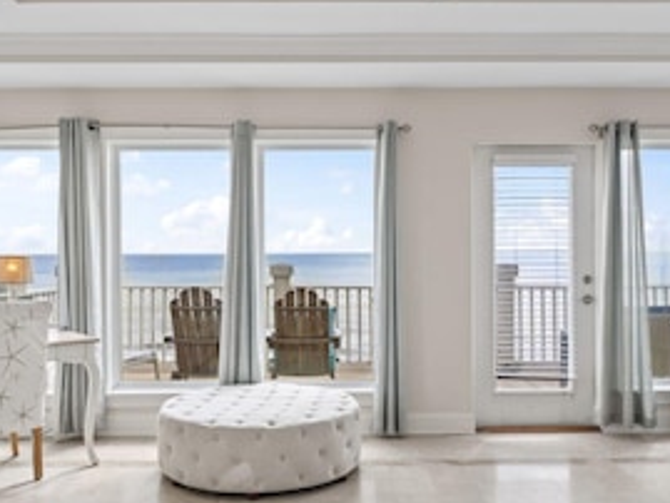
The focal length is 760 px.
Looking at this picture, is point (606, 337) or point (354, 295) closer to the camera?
point (606, 337)

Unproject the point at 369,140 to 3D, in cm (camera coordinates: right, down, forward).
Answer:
(24, -78, 527)

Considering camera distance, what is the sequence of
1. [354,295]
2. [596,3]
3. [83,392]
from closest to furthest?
[596,3], [83,392], [354,295]

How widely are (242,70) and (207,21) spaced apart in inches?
24.2

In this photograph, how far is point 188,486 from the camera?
405 centimetres

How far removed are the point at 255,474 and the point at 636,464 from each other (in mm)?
2279

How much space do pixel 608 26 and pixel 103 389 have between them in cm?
398

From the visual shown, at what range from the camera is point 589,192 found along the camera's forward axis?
213 inches

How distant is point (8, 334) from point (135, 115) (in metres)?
1.89

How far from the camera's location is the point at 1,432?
4.00 meters

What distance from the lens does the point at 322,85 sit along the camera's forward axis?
16.9ft

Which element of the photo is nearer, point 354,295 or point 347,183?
point 347,183

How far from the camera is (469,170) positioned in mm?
5241

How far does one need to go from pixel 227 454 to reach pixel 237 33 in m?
2.37

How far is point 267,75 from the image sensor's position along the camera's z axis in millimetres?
4865

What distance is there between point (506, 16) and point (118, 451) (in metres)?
3.54

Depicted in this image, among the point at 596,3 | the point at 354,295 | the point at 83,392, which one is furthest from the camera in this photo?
the point at 354,295

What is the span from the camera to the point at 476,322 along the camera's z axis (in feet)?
17.5

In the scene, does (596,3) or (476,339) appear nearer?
(596,3)

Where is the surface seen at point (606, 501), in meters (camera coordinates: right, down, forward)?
(1.37, 1.27, 3.84)

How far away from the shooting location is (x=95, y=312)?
5.13 m

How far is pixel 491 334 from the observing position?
5387 mm

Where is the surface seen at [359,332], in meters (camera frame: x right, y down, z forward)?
(0.21, 0.70, 6.54)
